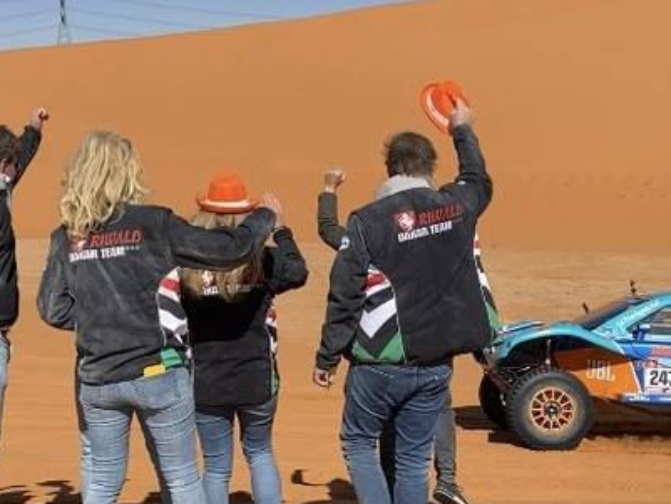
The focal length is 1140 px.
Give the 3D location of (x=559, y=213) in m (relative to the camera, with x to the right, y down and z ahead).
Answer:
(4.93, -0.84, 25.74)

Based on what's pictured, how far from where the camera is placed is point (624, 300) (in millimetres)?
10342

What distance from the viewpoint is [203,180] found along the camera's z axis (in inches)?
1201

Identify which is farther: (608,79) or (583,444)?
(608,79)

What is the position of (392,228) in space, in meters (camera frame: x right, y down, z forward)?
(0.25, -0.10, 5.19)

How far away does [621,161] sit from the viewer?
95.1ft

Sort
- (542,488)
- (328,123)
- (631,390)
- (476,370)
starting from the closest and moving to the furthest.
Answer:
(542,488)
(631,390)
(476,370)
(328,123)

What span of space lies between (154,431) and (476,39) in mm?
37748

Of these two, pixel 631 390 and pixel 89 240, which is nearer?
pixel 89 240

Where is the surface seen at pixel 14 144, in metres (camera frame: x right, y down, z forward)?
(-1.51, -0.50, 5.30)

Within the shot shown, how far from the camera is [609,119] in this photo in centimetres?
3222

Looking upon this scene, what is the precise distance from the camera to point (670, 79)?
34.5 meters

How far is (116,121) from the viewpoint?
36.3 m

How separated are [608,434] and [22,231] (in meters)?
18.0

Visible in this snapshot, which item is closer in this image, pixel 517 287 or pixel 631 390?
pixel 631 390

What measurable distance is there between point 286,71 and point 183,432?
36.3 metres

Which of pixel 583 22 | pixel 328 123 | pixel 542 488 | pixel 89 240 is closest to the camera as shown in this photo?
pixel 89 240

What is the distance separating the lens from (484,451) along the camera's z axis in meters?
9.41

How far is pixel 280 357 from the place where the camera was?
13400 mm

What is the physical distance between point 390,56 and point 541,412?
105 feet

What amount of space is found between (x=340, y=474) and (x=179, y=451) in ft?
12.5

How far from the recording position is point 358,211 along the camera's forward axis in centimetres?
514

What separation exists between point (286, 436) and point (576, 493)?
262cm
